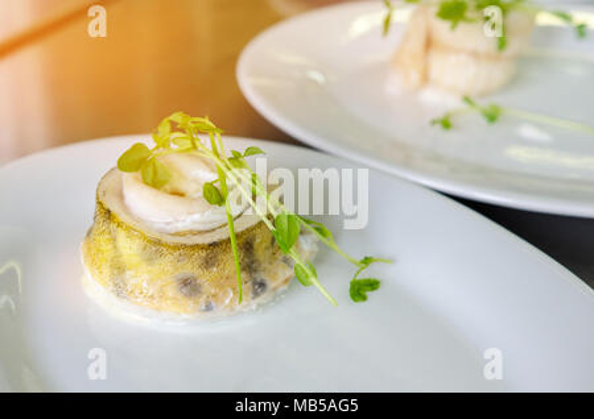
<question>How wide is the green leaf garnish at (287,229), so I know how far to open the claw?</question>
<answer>0.8 cm.</answer>
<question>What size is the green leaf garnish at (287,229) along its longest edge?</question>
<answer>1.3 cm.</answer>
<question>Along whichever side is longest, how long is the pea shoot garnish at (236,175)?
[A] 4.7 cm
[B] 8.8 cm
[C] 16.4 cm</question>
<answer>B</answer>
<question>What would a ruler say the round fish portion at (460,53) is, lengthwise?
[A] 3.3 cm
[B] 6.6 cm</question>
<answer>B</answer>
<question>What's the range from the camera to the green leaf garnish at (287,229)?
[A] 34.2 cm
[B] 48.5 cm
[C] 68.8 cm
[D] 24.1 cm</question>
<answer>A</answer>
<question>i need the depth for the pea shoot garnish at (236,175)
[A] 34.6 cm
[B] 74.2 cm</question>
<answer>A</answer>
